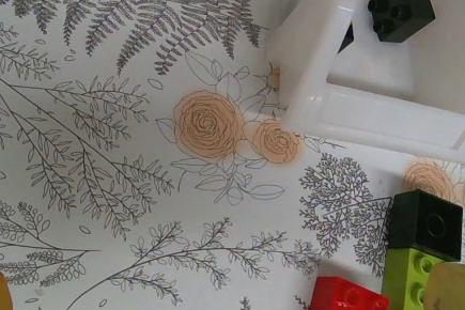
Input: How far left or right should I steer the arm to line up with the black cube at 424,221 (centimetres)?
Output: 11.5 centimetres to the right, roughly.
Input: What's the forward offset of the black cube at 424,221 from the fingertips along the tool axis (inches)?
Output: That'd be 4.4 inches.
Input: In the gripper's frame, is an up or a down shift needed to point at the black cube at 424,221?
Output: Shift down.
